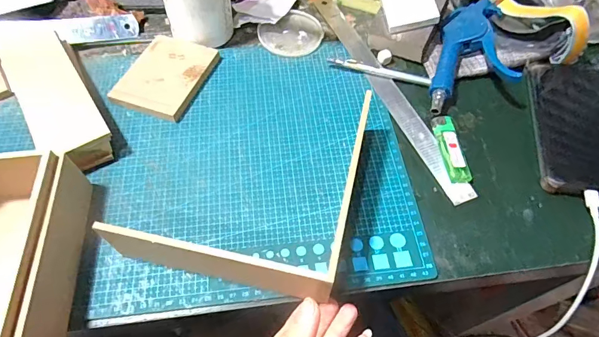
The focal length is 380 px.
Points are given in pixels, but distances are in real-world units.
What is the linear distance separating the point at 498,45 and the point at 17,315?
528 mm

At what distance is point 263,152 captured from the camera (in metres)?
0.382

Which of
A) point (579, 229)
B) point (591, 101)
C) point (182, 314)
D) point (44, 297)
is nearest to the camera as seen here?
point (44, 297)

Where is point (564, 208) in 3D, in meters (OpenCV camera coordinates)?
(0.245, 0.038, 0.353)

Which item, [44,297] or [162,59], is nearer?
[44,297]

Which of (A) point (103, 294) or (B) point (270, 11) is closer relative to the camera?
(A) point (103, 294)

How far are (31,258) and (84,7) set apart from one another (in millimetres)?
328

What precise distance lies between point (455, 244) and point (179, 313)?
239mm

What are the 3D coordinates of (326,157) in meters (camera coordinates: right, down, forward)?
(0.027, -0.011, 0.380)

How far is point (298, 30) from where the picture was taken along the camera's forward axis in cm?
48.0

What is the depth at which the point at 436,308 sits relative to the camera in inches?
36.36

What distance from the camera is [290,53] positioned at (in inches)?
18.20

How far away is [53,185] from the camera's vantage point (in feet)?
0.981

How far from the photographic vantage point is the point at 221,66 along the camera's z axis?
0.447m

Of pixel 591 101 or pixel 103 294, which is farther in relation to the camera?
pixel 591 101

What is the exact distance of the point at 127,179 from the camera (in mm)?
364

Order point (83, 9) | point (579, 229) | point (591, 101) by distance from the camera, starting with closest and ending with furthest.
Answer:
point (579, 229), point (591, 101), point (83, 9)

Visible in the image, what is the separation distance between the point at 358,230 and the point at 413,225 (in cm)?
5.0

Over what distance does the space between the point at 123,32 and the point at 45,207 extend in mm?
268

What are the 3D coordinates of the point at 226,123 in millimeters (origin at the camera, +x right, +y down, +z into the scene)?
(-75, -46, 401)

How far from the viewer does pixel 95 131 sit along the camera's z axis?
0.358 metres

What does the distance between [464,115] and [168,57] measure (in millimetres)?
334

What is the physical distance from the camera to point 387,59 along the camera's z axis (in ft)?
1.487
